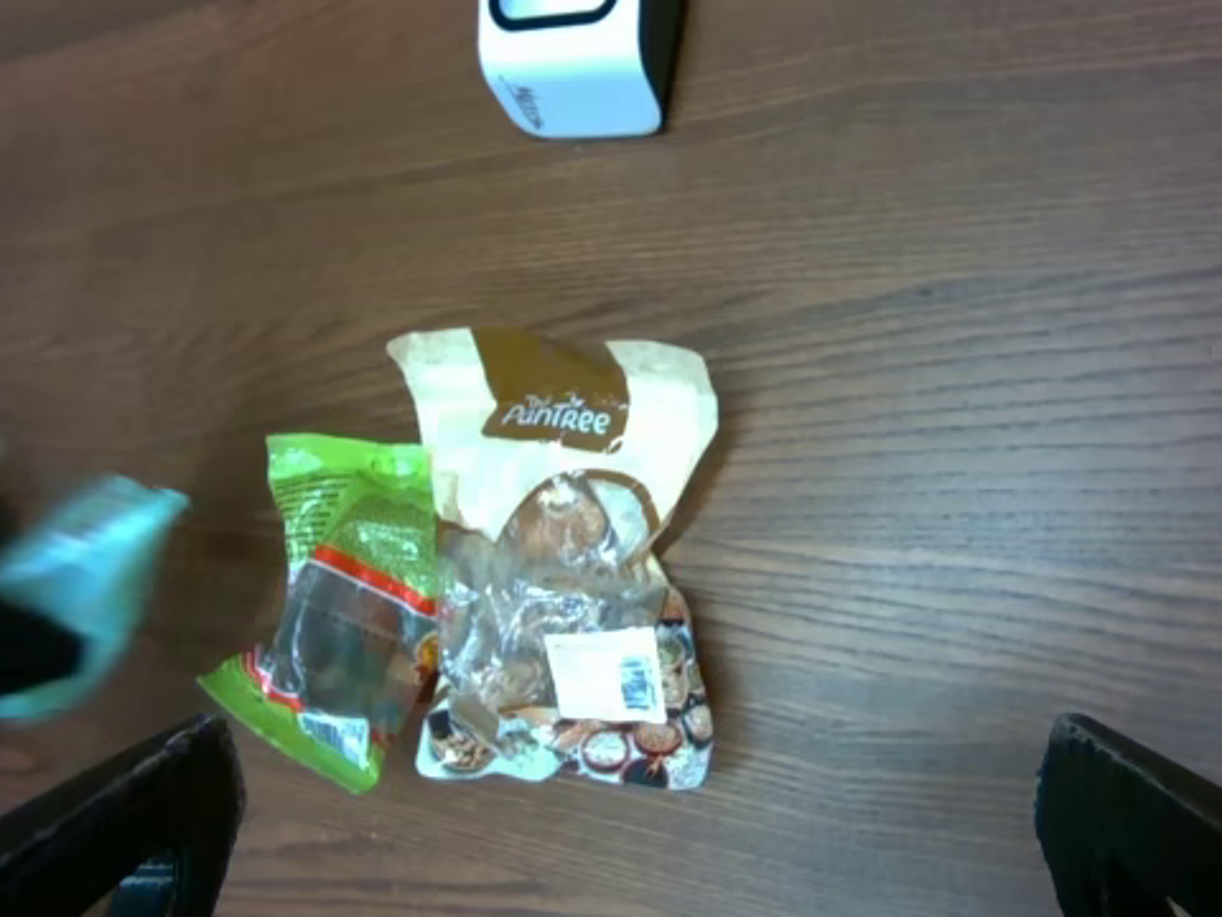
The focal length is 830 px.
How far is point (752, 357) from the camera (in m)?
0.393
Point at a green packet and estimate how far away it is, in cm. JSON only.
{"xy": [322, 689], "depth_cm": 39.0}
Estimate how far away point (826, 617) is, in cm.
35.6
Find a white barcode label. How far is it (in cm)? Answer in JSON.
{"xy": [604, 663], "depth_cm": 34.8}
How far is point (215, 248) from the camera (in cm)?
55.6
